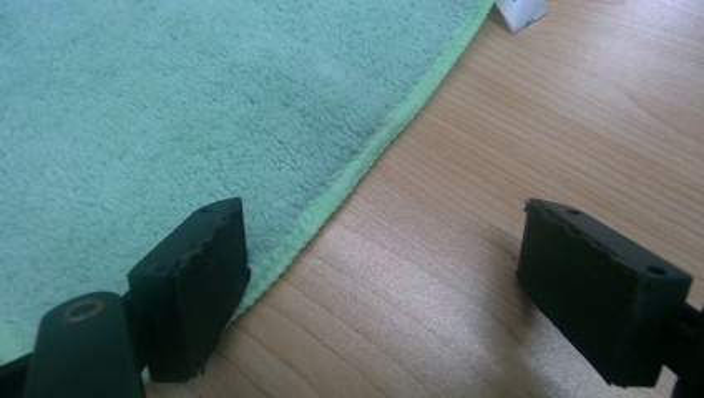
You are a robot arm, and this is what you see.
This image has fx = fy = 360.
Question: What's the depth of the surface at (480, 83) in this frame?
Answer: The surface at (480, 83) sits about 0.132 m away.

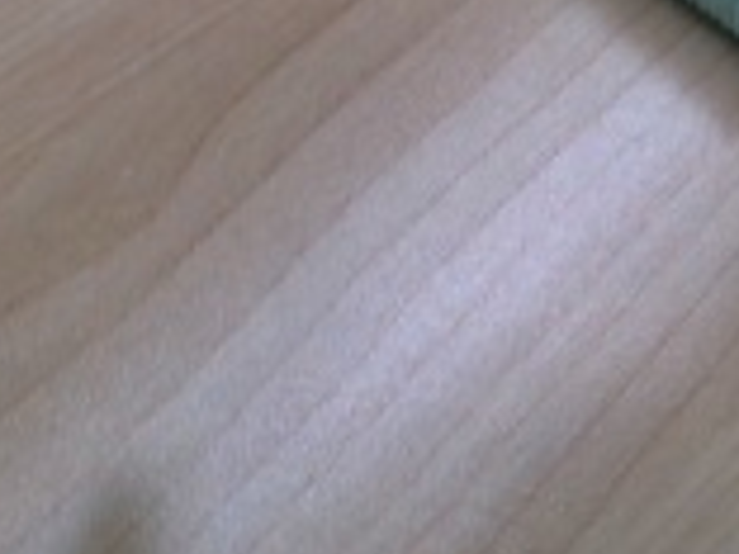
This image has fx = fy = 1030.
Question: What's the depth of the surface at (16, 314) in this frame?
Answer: The surface at (16, 314) sits about 0.130 m away.

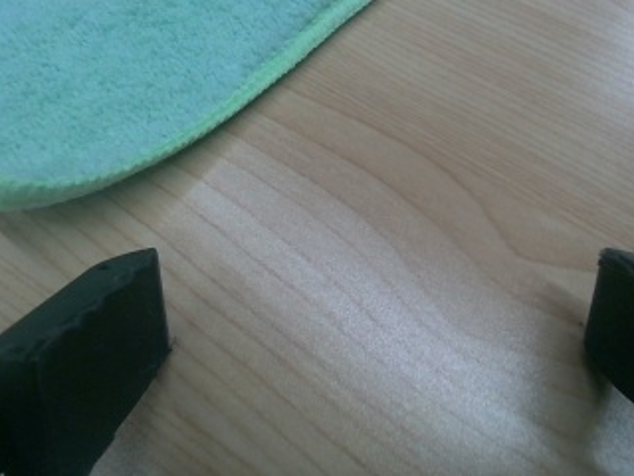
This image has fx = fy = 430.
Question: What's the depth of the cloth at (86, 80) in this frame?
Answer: The cloth at (86, 80) sits about 0.133 m away.

